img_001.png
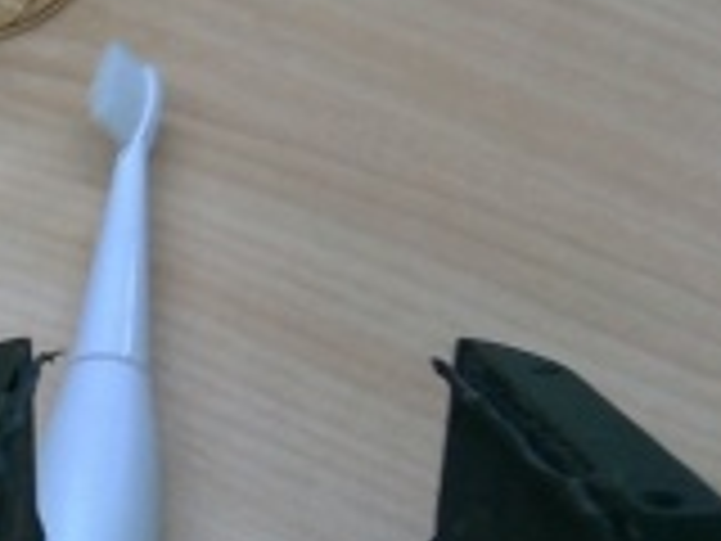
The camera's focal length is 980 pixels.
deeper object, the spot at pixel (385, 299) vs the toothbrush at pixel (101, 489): spot at pixel (385, 299)
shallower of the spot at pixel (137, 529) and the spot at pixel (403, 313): spot at pixel (137, 529)
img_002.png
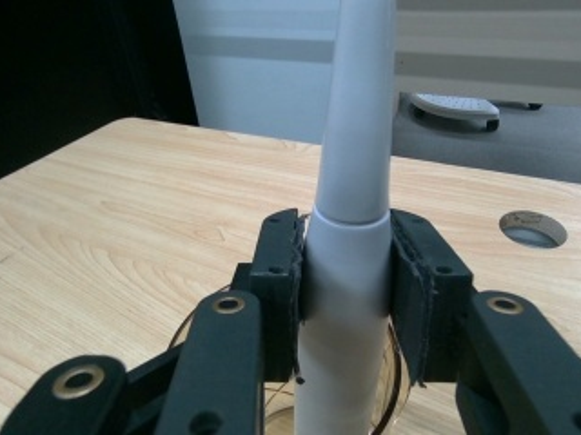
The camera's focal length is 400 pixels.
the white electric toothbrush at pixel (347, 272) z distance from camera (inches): 3.4
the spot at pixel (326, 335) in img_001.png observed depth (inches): 8.1
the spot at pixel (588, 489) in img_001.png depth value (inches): 3.1
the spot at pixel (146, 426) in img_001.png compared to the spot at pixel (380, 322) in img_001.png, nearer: spot at pixel (146, 426) in img_001.png
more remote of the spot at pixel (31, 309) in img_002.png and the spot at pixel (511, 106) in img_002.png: spot at pixel (511, 106) in img_002.png
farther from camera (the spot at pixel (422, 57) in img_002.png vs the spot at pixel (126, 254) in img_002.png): spot at pixel (422, 57) in img_002.png
